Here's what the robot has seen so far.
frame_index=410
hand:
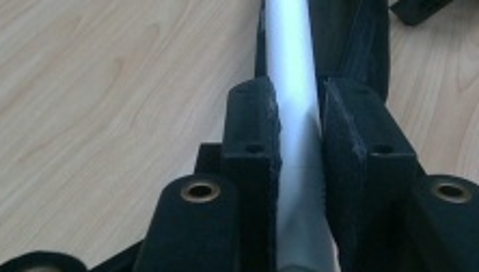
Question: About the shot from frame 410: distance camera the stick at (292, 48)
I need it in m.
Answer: 0.137

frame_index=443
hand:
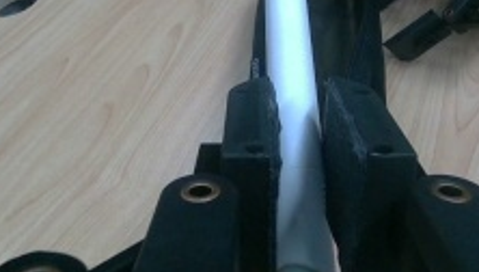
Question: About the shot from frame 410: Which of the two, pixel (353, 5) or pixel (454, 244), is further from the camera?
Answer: pixel (353, 5)

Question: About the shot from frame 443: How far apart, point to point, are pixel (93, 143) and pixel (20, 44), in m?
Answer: 0.135

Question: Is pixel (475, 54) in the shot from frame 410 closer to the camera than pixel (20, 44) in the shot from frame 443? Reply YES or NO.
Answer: YES.

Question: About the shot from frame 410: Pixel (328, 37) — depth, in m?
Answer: 0.335

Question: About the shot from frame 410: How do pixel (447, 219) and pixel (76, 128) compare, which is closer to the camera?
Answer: pixel (447, 219)

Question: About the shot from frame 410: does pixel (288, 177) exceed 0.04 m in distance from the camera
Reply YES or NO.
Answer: YES.

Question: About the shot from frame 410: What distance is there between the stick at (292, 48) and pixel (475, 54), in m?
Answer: 0.232

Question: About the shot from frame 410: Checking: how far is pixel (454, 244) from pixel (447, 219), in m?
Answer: 0.006

